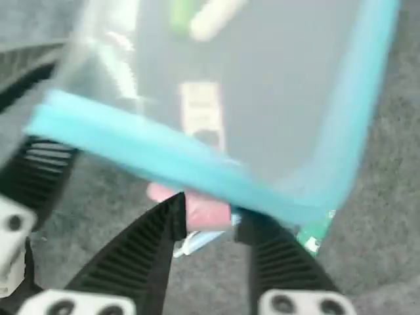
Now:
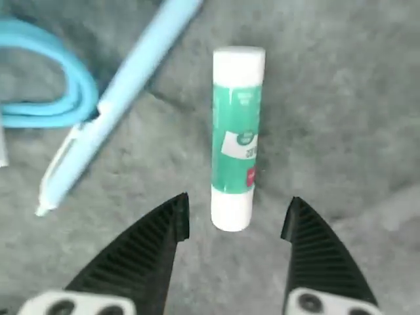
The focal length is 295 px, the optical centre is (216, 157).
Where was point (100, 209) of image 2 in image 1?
[207, 261]
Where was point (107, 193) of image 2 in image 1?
[216, 252]
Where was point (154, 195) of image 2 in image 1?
[245, 259]
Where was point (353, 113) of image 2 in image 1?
[373, 238]
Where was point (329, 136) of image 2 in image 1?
[358, 248]
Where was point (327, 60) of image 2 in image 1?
[367, 209]
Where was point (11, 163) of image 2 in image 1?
hidden
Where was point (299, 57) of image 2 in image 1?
[354, 204]
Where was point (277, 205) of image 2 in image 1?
hidden
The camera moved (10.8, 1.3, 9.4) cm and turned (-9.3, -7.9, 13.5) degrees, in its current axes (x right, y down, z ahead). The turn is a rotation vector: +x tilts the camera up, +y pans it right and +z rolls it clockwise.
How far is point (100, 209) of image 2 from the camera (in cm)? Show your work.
Same point in image 1: (207, 261)
Lens distortion: small
Without the rotation = (207, 261) rotated by (9.3, 7.9, -13.5) degrees = (265, 205)
Shift in x = 265 - 100 = 165 px
Pixels from centre = 265 - 216 = 49 px
Depth = (focal length · move right - pixels from centre · move ahead) / shift = (295 · 10.8 - 49 · 9.4) / 165 = (3186 - 460.6) / 165 = 2725.4 / 165 = 16.5 cm
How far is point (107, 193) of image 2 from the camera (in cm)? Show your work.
Same point in image 1: (216, 252)
Lens distortion: small
Without the rotation = (216, 252) rotated by (9.3, 7.9, -13.5) degrees = (272, 195)
Shift in x = 272 - 107 = 165 px
Pixels from centre = 272 - 216 = 56 px
Depth = (focal length · move right - pixels from centre · move ahead) / shift = (295 · 10.8 - 56 · 9.4) / 165 = (3186 - 526.4) / 165 = 2659.6 / 165 = 16.1 cm
